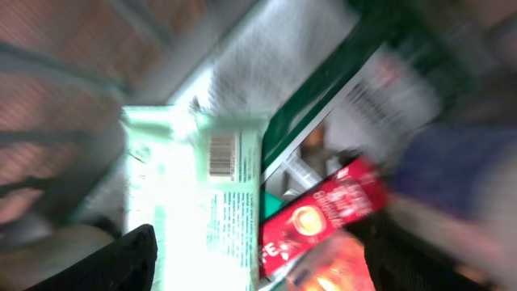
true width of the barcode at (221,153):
1.5 cm
